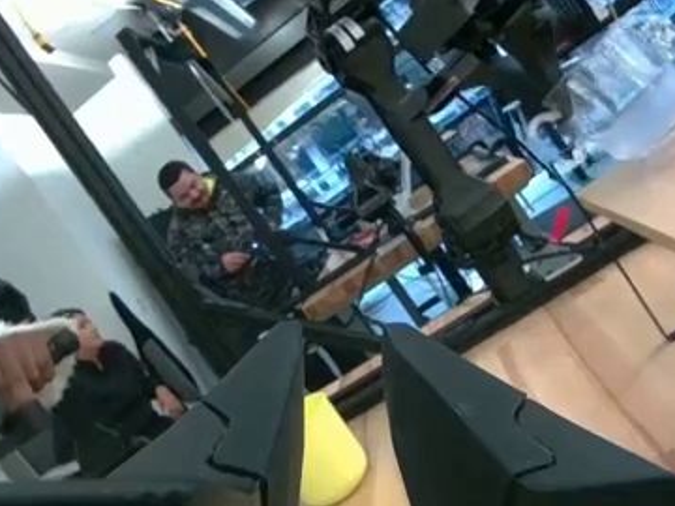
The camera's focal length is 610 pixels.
Q1. Let me know the depth of pixel (263,12). Measure in cm. Number only.
A1. 433

Q2. Depth reading at pixel (366,30)? Measure in cm. Number only.
A2. 67

Q3. Pixel (525,64) or pixel (606,486), which one's closer?
A3. pixel (606,486)

Q4. What's the camera depth reading for pixel (520,17)? Measure in cm. Number only.
A4. 43

Q5. How far away does pixel (355,304) sit from the point where this was shot? Measure in cm. Number only.
A5. 179

Q6. What's the camera's distance to pixel (537,100)? Measure in cm. Number only.
A6. 45

